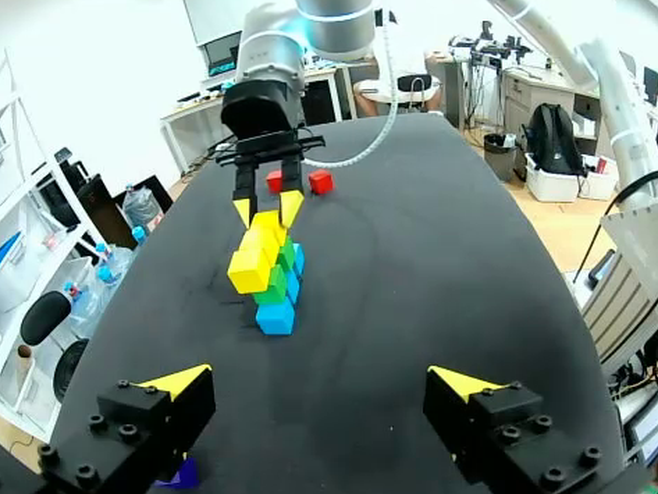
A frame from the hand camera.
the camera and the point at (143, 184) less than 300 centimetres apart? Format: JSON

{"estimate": true}

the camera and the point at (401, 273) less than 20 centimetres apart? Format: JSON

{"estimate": false}

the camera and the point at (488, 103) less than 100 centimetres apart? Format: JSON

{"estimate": false}

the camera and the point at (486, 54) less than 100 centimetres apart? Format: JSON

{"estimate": false}

